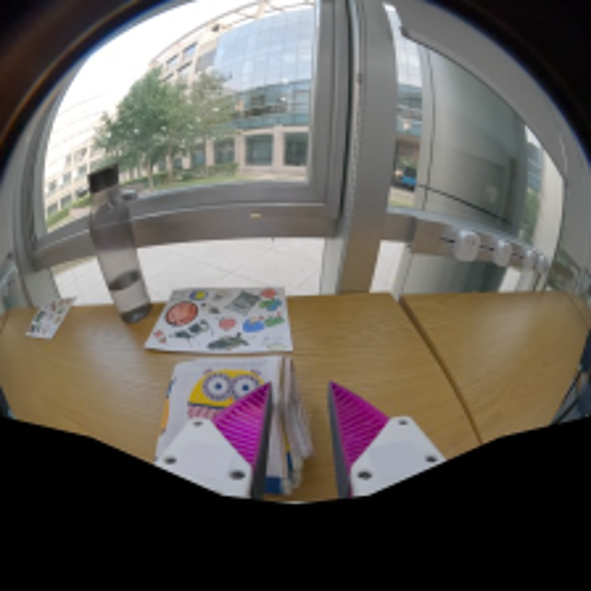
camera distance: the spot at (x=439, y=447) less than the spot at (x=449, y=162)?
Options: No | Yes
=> Yes
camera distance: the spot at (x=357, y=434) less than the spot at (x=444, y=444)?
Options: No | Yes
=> Yes
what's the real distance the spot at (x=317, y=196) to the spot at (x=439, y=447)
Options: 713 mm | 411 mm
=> 411 mm
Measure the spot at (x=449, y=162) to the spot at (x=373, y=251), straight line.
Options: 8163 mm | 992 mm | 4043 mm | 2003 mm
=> 992 mm
